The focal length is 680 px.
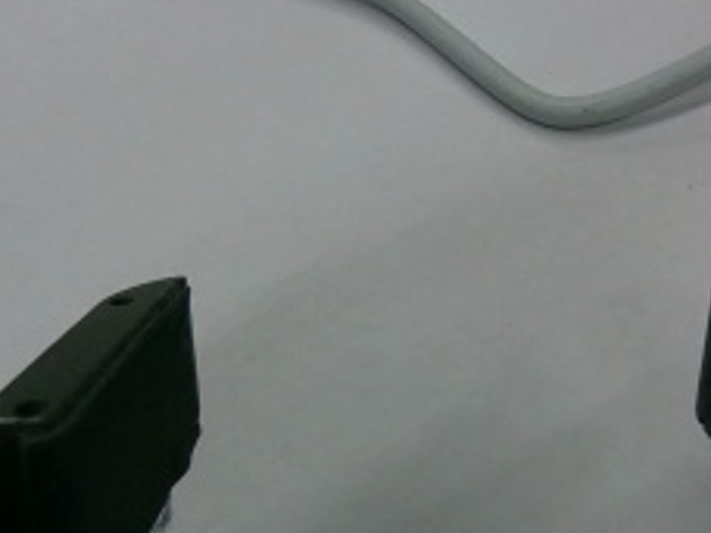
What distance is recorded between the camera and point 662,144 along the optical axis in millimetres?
158

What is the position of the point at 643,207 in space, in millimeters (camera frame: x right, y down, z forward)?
(66, -14, 151)

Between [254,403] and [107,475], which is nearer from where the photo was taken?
[107,475]

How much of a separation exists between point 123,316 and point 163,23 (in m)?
0.165

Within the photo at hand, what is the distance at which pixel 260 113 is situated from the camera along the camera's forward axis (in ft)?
0.632

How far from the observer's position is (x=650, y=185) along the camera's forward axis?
0.153 m

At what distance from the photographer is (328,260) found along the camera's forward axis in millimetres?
162

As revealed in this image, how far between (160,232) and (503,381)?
3.80 inches

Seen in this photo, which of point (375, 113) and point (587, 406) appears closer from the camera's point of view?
point (587, 406)

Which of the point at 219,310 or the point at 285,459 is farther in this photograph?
the point at 219,310

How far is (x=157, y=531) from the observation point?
0.138 metres

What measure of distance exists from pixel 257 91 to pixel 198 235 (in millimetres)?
49

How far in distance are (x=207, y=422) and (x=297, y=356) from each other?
2.4 cm

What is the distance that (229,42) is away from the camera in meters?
0.211

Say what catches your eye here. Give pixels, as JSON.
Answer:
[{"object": "cable bend", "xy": [578, 104]}]

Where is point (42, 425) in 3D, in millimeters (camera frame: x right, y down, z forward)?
(-30, 15, 65)

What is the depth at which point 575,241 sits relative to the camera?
0.150 meters

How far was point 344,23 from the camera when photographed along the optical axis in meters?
0.204
